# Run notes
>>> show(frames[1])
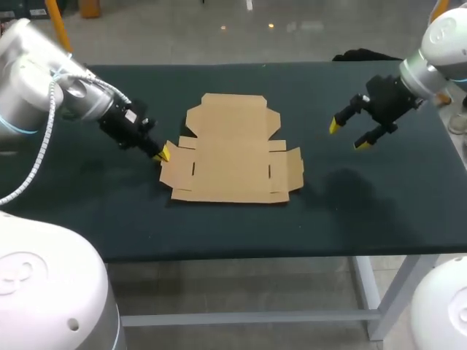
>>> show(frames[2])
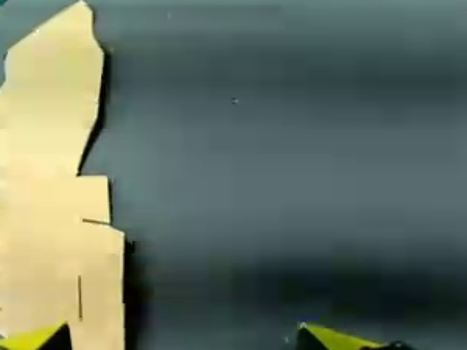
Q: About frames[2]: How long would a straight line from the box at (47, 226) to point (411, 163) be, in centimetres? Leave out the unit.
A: 30.1
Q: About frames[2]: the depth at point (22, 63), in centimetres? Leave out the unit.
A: 33.8
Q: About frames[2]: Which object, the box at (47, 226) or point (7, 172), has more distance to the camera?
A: point (7, 172)
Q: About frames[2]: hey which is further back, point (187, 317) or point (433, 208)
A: point (187, 317)
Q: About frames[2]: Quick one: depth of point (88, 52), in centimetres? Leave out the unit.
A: 27.0
